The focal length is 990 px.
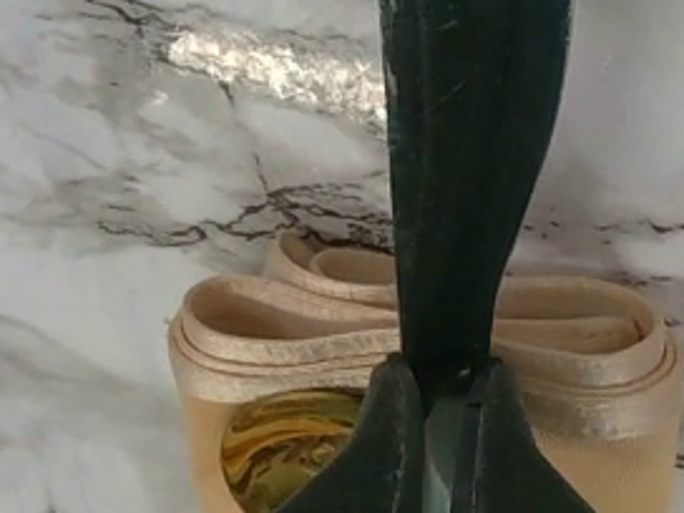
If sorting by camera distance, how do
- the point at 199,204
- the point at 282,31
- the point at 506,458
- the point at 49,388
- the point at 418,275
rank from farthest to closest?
the point at 49,388 → the point at 199,204 → the point at 282,31 → the point at 418,275 → the point at 506,458

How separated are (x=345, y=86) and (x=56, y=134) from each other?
0.06 m

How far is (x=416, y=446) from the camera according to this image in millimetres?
109

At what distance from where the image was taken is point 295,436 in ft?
0.52

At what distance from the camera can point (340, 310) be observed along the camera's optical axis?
15.8 centimetres

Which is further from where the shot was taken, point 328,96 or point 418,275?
point 328,96

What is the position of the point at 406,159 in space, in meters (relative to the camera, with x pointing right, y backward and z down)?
(0.008, -0.121, -0.012)

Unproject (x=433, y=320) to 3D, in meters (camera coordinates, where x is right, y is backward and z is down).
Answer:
(0.013, -0.135, 0.009)

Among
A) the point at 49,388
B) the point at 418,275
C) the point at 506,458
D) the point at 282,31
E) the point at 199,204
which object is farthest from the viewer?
the point at 49,388

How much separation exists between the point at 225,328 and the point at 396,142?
2.20 inches

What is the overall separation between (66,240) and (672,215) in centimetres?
11.2

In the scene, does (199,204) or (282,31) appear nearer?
(282,31)

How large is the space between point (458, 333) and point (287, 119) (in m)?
0.05

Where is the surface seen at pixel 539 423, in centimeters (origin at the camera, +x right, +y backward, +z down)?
(3.1, -15.2, 2.6)

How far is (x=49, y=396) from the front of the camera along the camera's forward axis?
0.705 feet

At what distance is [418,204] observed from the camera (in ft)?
0.41

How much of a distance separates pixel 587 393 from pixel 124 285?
92mm

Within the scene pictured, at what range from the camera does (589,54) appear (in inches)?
5.71

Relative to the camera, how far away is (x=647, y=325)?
6.02 inches

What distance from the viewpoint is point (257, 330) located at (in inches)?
6.42

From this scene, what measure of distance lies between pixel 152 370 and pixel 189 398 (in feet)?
0.13

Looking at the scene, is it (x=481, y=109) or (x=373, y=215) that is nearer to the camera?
(x=481, y=109)

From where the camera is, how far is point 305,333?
0.527ft
